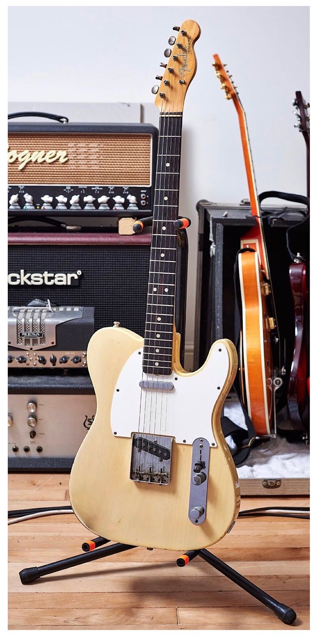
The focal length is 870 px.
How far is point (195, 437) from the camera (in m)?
1.567
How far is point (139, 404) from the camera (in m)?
1.605
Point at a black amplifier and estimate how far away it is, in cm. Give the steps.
Location: (91, 275)
Endpoints: (8, 262), (185, 290)
Size in pixels = √((185 - 8)² + (290 - 262)²) = 179 px
True size ≈ 46.2 cm
Distance = focal length × true size / size in pixels = 870 × 46.2 / 179 = 224.5 cm
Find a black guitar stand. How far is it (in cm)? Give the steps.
Location: (191, 554)
Endpoints: (149, 217), (181, 567)
Size in pixels = √((181 - 149)² + (567 - 217)²) = 351 px
True size ≈ 66.5 cm
Distance = focal length × true size / size in pixels = 870 × 66.5 / 351 = 164.8 cm
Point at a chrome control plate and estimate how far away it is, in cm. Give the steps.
Location: (199, 481)
Endpoints: (196, 525), (201, 437)
Size in pixels = √((201 - 196)² + (525 - 437)²) = 88 px
True size ≈ 15.6 cm
Distance = focal length × true size / size in pixels = 870 × 15.6 / 88 = 154.2 cm
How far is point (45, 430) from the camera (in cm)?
215.4
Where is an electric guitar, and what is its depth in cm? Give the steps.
Location: (150, 390)
Endpoints: (150, 546), (176, 27)
Size in pixels = √((176 - 150)² + (546 - 27)²) = 520 px
True size ≈ 95.1 cm
Distance = focal length × true size / size in pixels = 870 × 95.1 / 520 = 159.1 cm
